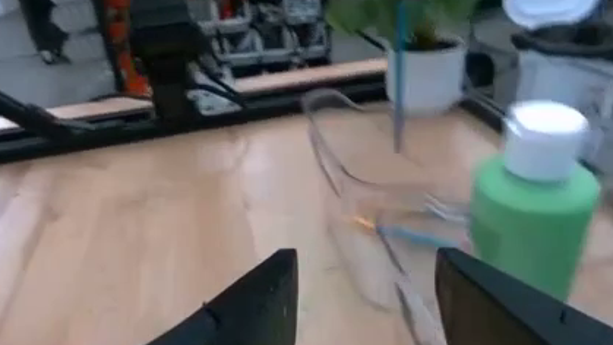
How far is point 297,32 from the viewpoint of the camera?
2267mm

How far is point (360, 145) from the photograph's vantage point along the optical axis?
0.550 meters

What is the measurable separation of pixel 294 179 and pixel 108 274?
20.0 centimetres

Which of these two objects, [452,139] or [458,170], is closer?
[458,170]

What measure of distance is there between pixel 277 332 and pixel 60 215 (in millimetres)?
460

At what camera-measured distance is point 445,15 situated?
474mm

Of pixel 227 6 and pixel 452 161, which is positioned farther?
pixel 227 6

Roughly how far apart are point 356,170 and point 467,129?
0.159 m

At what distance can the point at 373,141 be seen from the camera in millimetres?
554

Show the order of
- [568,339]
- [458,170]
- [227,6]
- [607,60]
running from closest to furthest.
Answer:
[568,339] → [458,170] → [607,60] → [227,6]

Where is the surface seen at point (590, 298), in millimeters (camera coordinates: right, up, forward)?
(194, -86, 312)

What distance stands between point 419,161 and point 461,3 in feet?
0.536

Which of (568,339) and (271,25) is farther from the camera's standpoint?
(271,25)

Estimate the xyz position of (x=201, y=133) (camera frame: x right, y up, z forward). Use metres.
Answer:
(-0.136, 0.050, 0.618)

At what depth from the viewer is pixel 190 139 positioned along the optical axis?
0.602m

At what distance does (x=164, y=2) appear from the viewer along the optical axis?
0.550 meters

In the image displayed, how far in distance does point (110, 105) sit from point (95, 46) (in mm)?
2165

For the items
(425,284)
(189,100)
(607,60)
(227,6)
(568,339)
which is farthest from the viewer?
(227,6)

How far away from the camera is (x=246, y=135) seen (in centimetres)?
60.2

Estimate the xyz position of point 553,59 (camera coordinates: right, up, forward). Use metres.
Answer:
(0.918, 0.420, 1.724)

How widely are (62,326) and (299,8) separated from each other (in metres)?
2.056

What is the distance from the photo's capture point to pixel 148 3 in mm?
543

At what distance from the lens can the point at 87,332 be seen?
0.331 m
